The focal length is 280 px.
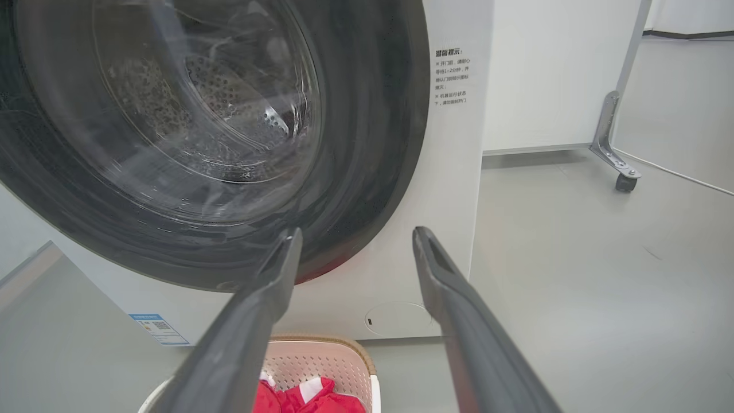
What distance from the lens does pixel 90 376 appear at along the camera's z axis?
0.62 meters

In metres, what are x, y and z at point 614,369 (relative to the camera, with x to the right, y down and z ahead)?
(0.404, 0.231, 0.447)

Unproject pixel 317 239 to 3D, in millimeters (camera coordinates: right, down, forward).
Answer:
(-62, 14, 349)

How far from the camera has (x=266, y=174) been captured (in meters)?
0.35

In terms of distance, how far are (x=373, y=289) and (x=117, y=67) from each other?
0.41m

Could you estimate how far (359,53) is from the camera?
0.24 meters

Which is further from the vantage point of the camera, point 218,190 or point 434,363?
point 434,363

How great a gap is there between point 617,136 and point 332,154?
1262 millimetres

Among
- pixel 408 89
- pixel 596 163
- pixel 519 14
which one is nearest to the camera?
pixel 408 89

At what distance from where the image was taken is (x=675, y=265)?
1.898 feet

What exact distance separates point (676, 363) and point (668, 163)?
761 mm

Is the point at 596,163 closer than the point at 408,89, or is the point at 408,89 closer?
the point at 408,89

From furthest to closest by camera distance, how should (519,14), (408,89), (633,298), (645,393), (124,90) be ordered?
(519,14)
(633,298)
(645,393)
(124,90)
(408,89)

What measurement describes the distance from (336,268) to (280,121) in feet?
0.67

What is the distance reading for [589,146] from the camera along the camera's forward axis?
0.90 meters

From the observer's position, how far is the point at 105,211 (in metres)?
0.34

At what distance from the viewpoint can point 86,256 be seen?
406mm

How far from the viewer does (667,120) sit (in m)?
1.06

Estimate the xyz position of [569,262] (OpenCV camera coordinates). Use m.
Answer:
(0.461, 0.078, 0.642)

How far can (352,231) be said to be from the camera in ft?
1.11

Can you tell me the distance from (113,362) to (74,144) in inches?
23.10

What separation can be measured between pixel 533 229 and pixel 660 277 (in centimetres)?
26.9

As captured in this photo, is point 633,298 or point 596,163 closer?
point 633,298
